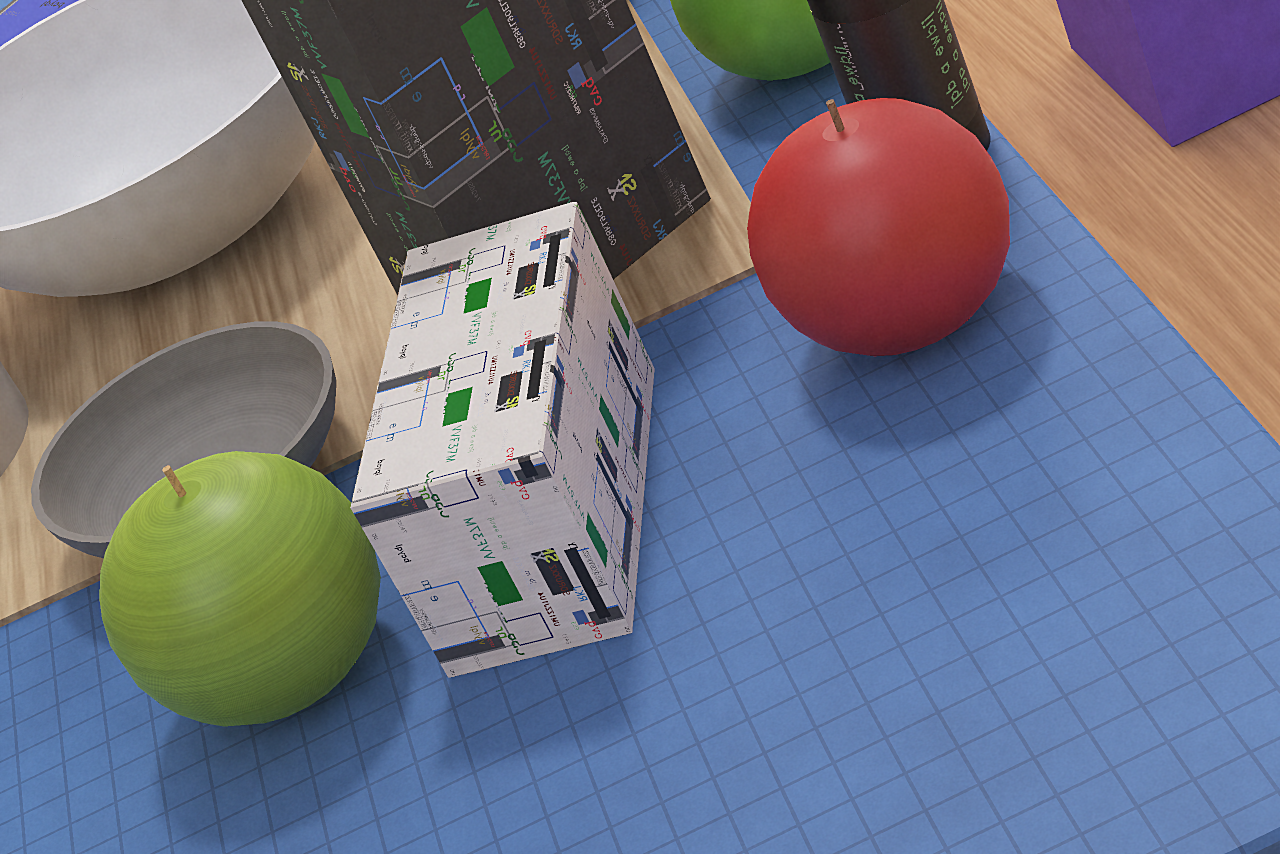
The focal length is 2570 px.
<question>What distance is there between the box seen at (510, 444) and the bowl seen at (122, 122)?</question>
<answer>443 mm</answer>
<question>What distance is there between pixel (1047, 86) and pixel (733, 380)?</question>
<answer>1786 mm</answer>
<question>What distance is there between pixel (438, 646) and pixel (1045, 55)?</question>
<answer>1943 mm</answer>
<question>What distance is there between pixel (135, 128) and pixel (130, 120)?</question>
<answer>4 mm</answer>
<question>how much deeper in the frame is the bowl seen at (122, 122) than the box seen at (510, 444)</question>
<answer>380 mm</answer>
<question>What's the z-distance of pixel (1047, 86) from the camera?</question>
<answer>2541 mm</answer>
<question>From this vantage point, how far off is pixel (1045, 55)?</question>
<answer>2587 mm</answer>
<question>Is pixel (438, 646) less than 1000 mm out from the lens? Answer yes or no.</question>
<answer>yes</answer>
